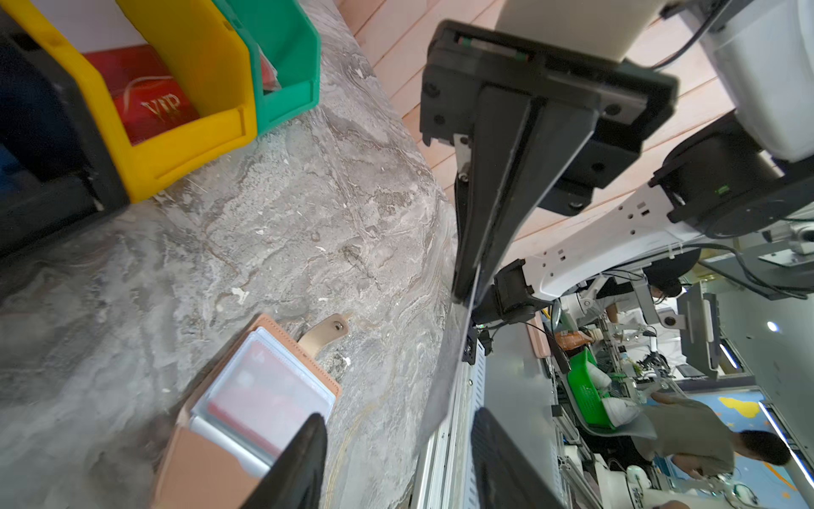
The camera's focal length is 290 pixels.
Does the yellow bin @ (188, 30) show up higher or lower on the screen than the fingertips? higher
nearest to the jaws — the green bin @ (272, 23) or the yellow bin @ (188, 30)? yellow bin
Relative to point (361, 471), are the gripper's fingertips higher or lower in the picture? higher
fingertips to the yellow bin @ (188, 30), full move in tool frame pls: left: 15.3 cm, up: 13.7 cm, forward: 20.3 cm
